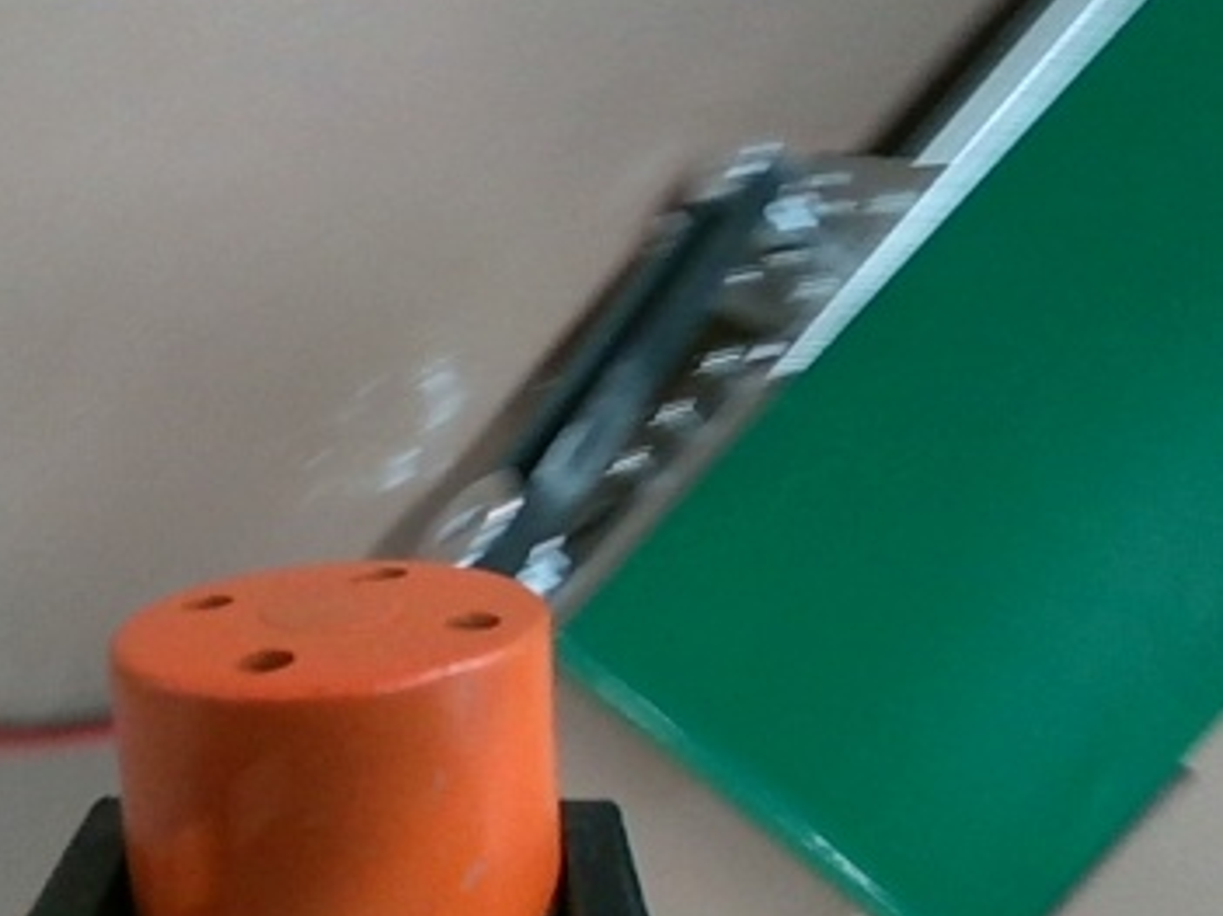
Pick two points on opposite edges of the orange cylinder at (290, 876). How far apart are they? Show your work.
True span ≈ 4.1 cm
Edge pixels: (132, 884), (557, 865)
Apparent span = √((557 - 132)² + (884 - 865)²) = 425 px
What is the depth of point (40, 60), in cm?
30.7
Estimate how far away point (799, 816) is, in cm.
30.9
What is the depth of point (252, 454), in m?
0.336
